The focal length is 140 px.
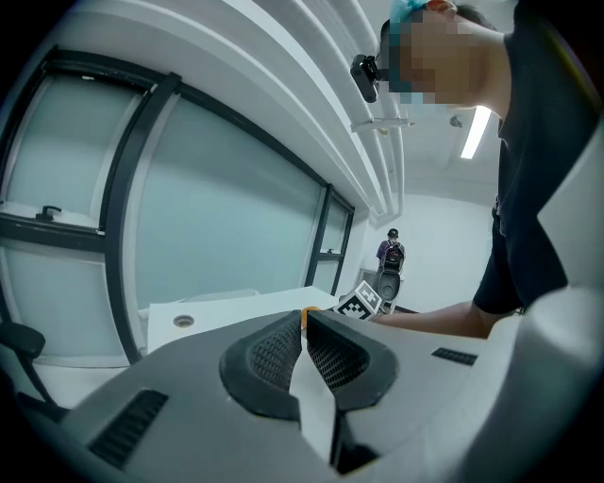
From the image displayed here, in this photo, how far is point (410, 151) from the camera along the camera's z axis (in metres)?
2.274

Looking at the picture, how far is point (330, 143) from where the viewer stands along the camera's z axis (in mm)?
1092

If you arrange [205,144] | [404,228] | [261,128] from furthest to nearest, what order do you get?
1. [404,228]
2. [261,128]
3. [205,144]

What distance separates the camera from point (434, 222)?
2.288 m

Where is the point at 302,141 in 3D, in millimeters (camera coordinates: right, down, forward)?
(-13, -757, 951)

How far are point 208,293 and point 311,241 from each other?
117.8cm

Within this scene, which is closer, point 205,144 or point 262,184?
point 205,144

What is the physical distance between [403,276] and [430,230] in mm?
1107

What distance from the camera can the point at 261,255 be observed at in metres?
1.201

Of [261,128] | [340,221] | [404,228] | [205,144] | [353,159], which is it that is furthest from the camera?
[404,228]

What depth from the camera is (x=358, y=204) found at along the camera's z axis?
2182mm

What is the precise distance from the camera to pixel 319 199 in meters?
1.666

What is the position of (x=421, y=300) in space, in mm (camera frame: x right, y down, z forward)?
(2360, 1211, 2266)

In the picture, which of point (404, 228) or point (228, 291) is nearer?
point (228, 291)

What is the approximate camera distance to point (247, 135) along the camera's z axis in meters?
0.864

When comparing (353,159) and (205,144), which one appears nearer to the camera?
(205,144)

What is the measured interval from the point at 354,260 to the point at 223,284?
1.975 meters

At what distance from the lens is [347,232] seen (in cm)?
237.6

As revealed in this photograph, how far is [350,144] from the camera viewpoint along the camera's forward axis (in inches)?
45.75

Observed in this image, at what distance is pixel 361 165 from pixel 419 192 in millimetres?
2134

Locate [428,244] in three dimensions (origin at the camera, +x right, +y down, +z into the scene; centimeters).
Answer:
(250.2, 8.6, 232.1)

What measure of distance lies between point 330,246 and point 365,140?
1476 millimetres

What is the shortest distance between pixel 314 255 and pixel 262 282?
0.685m
